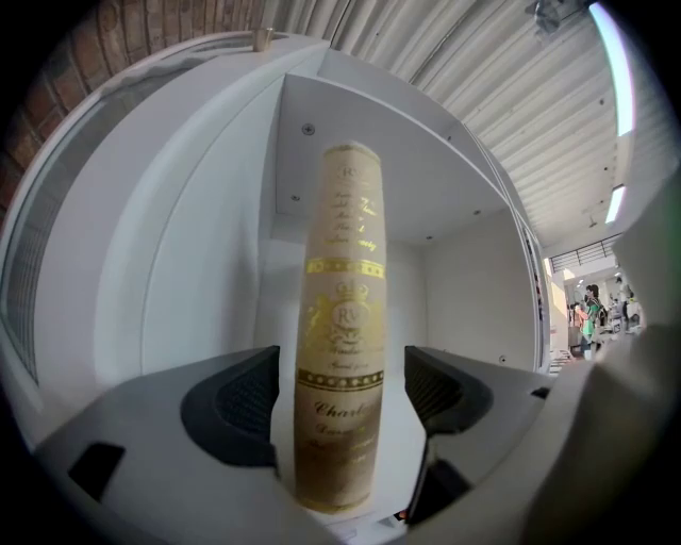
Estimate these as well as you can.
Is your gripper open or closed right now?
Open, with a gap between jaws
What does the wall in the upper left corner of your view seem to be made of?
It seems to be made of reddish-brown bricks.
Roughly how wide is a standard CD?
About 12 centimetres
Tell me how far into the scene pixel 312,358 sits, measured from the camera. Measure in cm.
Approximately 5.4 centimetres
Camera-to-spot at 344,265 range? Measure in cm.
Approximately 5.9 centimetres
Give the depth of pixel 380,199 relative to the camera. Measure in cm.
Approximately 7.7 centimetres
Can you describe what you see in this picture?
A tall, pale tube-shaped item with gold lettering and bands stands between two dark gripper fingers, in front of a white box-like enclosure in a room with a ridged white ceiling and bright strip lights.
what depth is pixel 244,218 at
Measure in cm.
Approximately 11.8 centimetres
